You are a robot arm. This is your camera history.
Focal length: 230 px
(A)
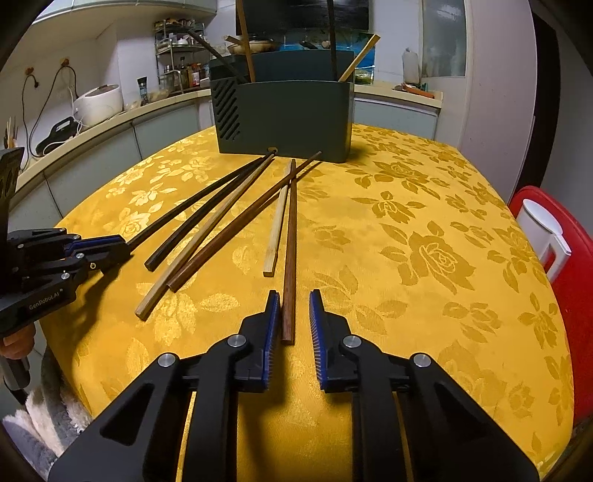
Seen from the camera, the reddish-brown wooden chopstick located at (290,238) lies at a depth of 17.4 centimetres.
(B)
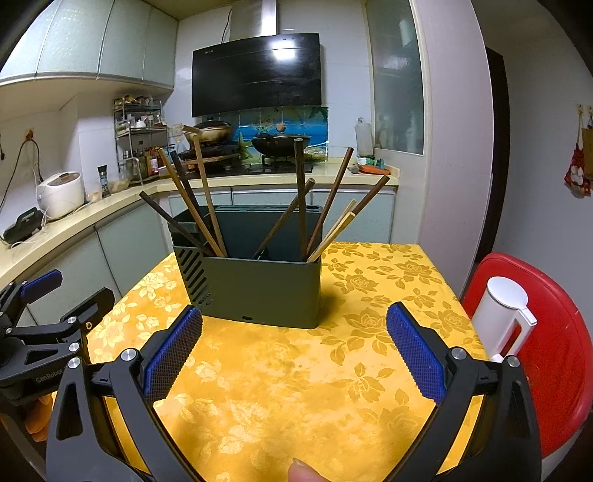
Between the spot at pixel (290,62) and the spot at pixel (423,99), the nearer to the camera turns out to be the spot at pixel (423,99).
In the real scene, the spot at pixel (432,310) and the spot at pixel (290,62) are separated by 143.8 centimetres, point to point.
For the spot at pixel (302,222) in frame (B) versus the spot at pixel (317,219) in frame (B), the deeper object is the spot at pixel (317,219) in frame (B).
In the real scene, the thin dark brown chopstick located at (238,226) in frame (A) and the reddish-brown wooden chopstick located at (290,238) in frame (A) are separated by 4.7 centimetres, point to point.
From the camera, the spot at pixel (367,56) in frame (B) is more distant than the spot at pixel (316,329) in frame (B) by 76.9 centimetres.
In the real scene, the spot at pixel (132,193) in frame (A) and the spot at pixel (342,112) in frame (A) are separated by 30.4 centimetres, point to point.
